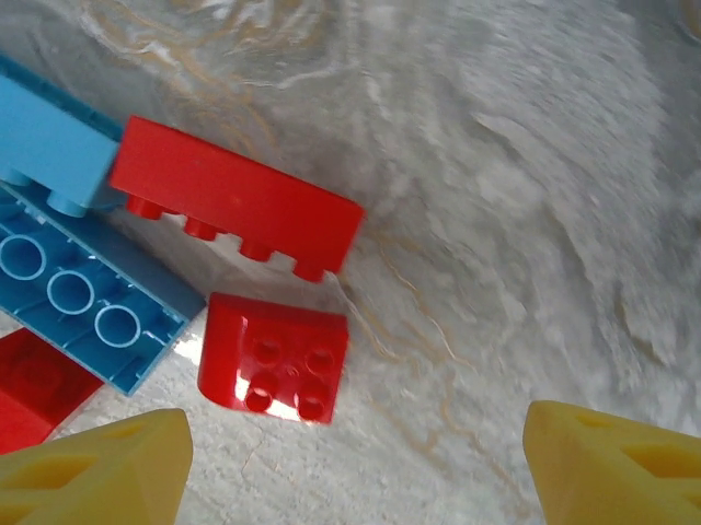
### What's the camera's distance to the red lego at pixel (274, 356)? Give it in centimetres. Round it.
13 cm

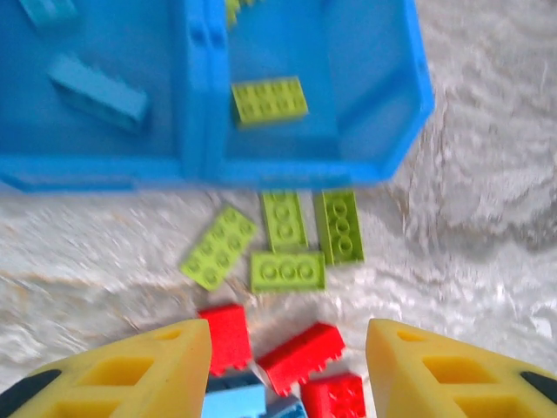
### What's the camera's distance to the sorted light-blue brick at pixel (97, 91)? Give it in centimetres. Round it.
23 cm

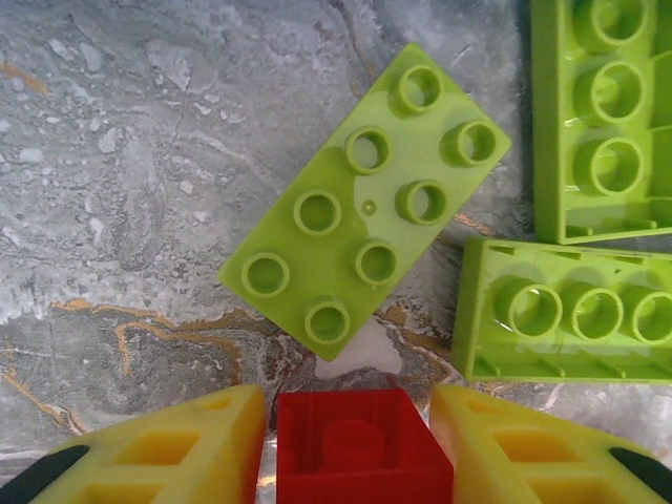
### What's the camera's distance to the red brick at pixel (361, 452)? Give it in centimetres. Round it.
8 cm

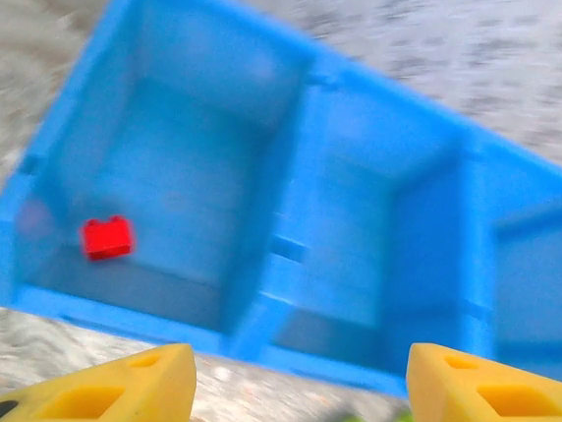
### What's the camera's distance to pixel (557, 347)? Give it in centimetres. Round it.
35 cm

